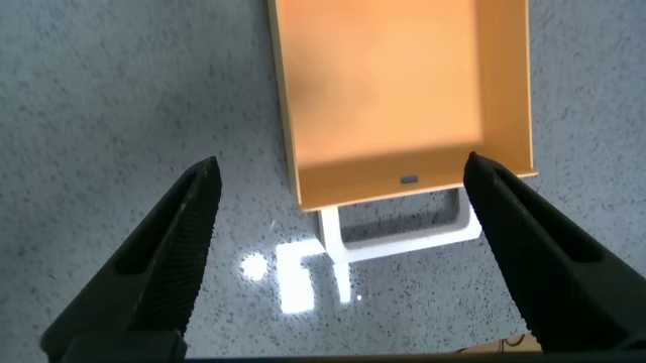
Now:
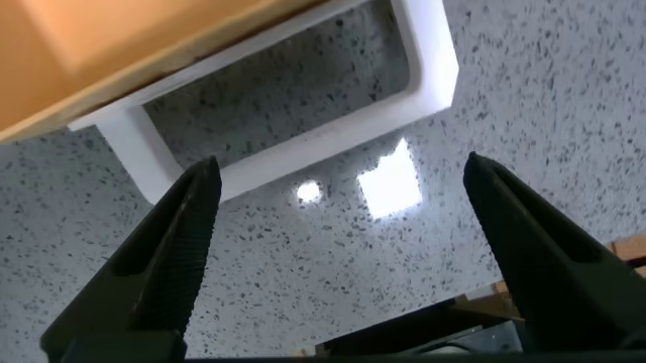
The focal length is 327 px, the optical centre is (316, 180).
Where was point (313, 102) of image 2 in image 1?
[404, 217]
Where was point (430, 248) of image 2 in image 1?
[442, 315]
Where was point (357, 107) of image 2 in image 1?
[424, 225]
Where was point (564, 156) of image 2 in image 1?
hidden
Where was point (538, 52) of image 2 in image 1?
hidden
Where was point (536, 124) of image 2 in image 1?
hidden
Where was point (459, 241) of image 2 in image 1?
[458, 314]
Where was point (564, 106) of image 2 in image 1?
hidden
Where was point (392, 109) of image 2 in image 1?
[452, 233]
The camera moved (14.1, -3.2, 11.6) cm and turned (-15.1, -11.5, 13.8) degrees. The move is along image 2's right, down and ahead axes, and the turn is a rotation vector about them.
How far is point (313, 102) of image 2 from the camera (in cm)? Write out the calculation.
In image 1: (404, 217)
Lens distortion: small
Without the rotation = (404, 217) rotated by (15.1, 11.5, -13.8) degrees = (477, 97)
Disparity in x = 477 − 313 = 164 px
Pixels from centre = 477 − 316 = 161 px
Depth = (focal length × move right − pixels from centre × move ahead) / disparity = (327 × 14.1 − 161 × 11.6) / 164 = (4610.7 − 1867.6) / 164 = 2743.1 / 164 = 16.7 cm
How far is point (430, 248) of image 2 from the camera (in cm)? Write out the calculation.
In image 1: (442, 315)
Lens distortion: small
Without the rotation = (442, 315) rotated by (15.1, 11.5, -13.8) degrees = (535, 189)
Disparity in x = 535 − 430 = 105 px
Pixels from centre = 535 − 316 = 219 px
Depth = (focal length × move right − pixels from centre × move ahead) / disparity = (327 × 14.1 − 219 × 11.6) / 105 = (4610.7 − 2540.4) / 105 = 2070.3 / 105 = 19.7 cm
